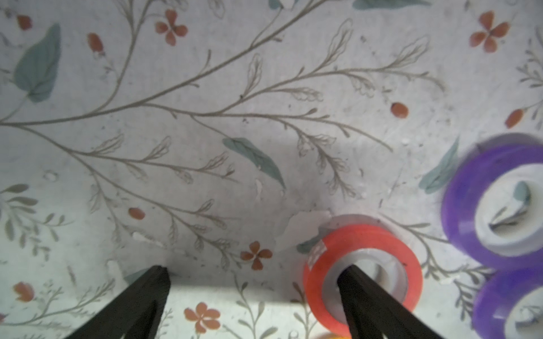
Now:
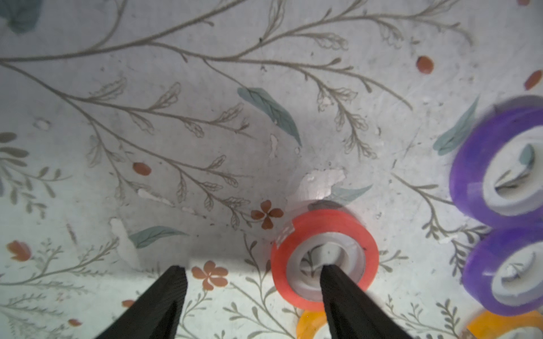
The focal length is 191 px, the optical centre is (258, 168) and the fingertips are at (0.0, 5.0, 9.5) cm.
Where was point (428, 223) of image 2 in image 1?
[425, 263]
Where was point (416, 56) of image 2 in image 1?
[389, 102]
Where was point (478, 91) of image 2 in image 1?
[458, 131]
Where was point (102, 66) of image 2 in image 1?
[103, 125]
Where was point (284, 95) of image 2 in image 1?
[266, 143]
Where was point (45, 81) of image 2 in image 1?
[55, 139]
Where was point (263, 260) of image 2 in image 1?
[255, 302]
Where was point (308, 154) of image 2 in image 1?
[292, 196]
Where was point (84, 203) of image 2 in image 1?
[84, 246]
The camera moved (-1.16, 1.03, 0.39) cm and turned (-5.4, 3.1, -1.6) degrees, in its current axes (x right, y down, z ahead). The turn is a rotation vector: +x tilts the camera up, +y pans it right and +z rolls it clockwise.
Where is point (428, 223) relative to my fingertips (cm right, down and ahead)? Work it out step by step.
Match in image 1: (425, 263)
Lens distortion: small
Without the rotation = (425, 263) rotated by (5.4, -3.1, 1.6) degrees = (399, 242)
Parallax in x = 399 - 428 = -29 px
Pixels from centre = 399 - 258 = 141 px
Depth = (focal length * move right - pixels from centre * move ahead) / parallax = (191 * (-1.16) - 141 * 0.39) / (-29) = (-221.56 - 54.99) / (-29) = -276.55 / (-29) = 9.5 cm
Right of the camera: about 8.6 cm
Down from the camera: about 2.6 cm
From the fingertips = (right, down, depth) - fingertips = (8.6, 2.6, 9.5) - (0.0, 5.0, 9.5) = (8.6, -2.4, 0.0) cm
Between the fingers? no
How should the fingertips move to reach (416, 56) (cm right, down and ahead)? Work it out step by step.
Match in image 1: (389, 102)
Lens distortion: small
Without the rotation = (389, 102) rotated by (5.4, -3.1, 1.6) degrees = (381, 88)
Parallax in x = 381 - 416 = -35 px
Pixels from centre = 381 - 258 = 123 px
Depth = (focal length * move right - pixels from centre * move ahead) / parallax = (191 * (-1.16) - 123 * 0.39) / (-35) = (-221.56 - 47.97) / (-35) = -269.53 / (-35) = 7.7 cm
Right of the camera: about 6.4 cm
Down from the camera: about -4.3 cm
From the fingertips = (right, down, depth) - fingertips = (6.4, -4.3, 7.7) - (0.0, 5.0, 9.5) = (6.4, -9.3, -1.8) cm
Between the fingers? no
